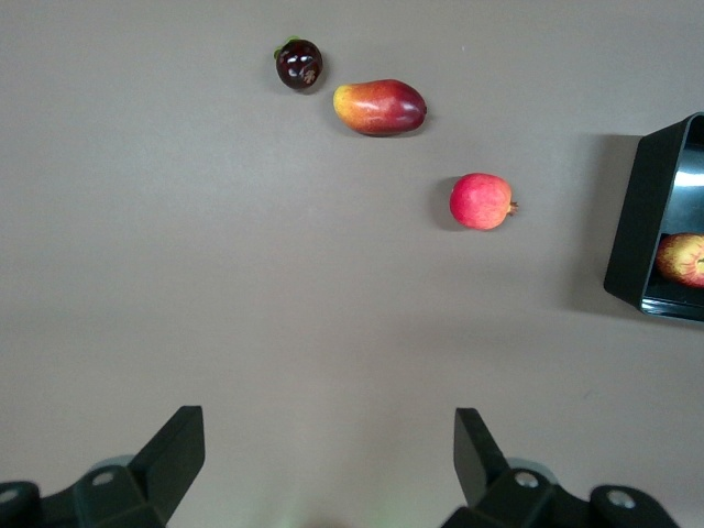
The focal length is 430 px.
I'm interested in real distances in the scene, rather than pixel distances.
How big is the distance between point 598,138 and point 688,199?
0.509 ft

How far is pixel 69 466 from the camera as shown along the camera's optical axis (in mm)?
691

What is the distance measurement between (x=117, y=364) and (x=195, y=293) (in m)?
0.17

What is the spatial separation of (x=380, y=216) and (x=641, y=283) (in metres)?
0.34

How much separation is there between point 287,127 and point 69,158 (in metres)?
0.33

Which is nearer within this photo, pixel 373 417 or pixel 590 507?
pixel 590 507

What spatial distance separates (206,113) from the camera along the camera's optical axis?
1.973 feet

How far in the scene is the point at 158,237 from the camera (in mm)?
630

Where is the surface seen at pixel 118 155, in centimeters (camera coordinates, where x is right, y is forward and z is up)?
(-34.4, 61.4, 16.4)

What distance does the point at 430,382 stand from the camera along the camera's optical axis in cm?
64.7

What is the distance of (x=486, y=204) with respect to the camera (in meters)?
0.54

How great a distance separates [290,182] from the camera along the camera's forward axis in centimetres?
61.0

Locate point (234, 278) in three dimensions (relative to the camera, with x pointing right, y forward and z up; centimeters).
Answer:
(-18.0, 63.4, -1.5)

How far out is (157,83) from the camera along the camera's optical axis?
0.60 meters

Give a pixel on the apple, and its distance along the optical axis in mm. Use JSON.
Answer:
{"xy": [683, 260], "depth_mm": 541}

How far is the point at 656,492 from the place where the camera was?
0.66m

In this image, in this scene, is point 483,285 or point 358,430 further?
point 358,430
